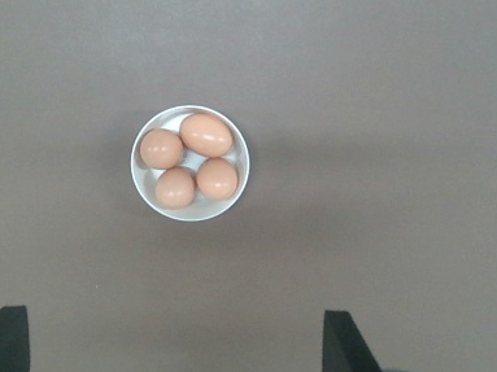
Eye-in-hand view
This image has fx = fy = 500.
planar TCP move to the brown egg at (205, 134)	6 mm right, 25 mm up.
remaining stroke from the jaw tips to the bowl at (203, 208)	352 mm.
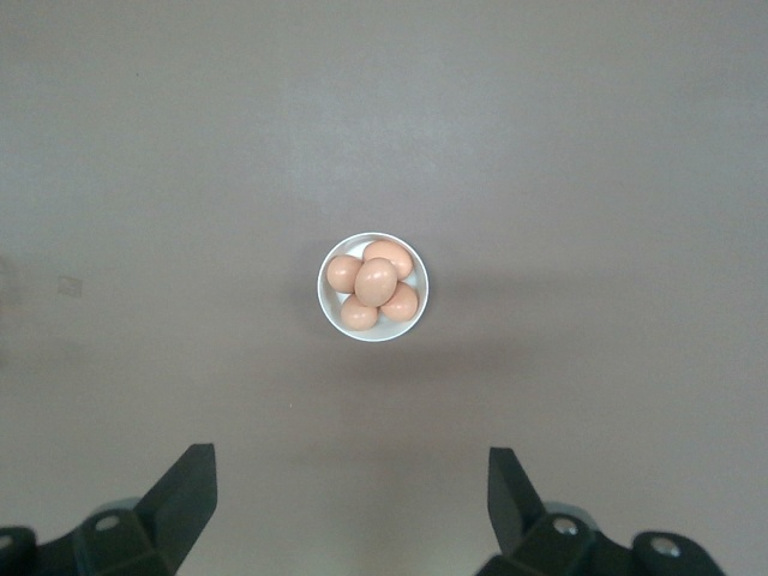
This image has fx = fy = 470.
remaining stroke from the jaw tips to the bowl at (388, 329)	349 mm.
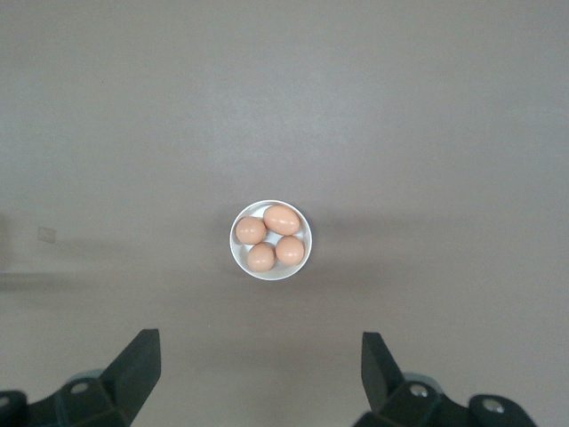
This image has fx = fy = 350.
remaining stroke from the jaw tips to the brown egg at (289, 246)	336 mm.
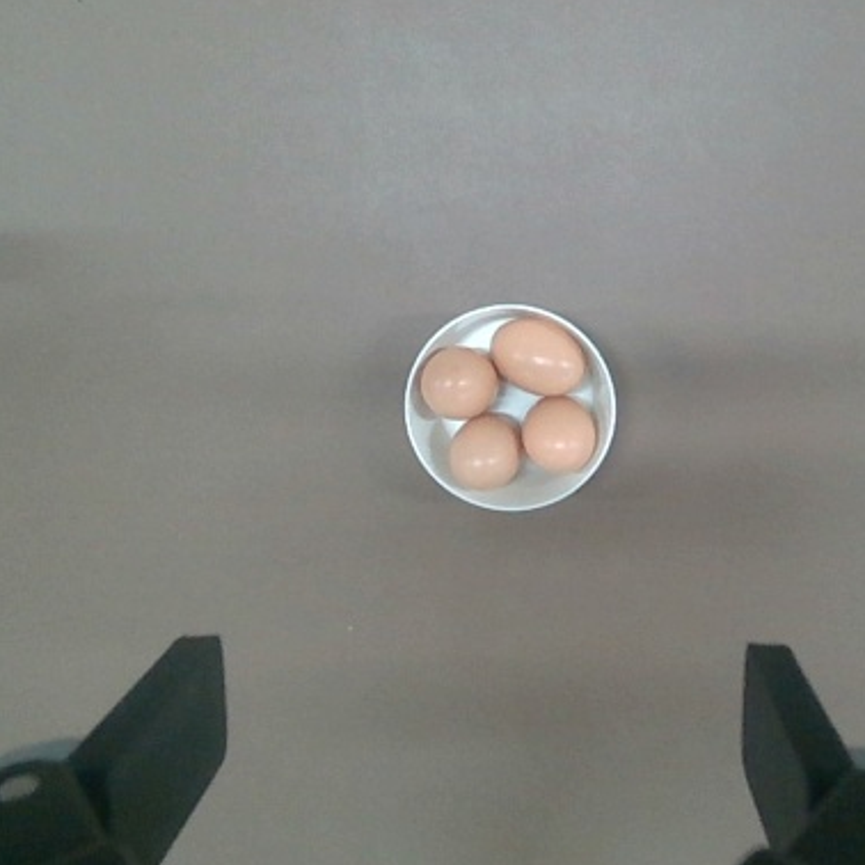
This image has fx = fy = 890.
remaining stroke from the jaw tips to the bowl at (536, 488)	344 mm.
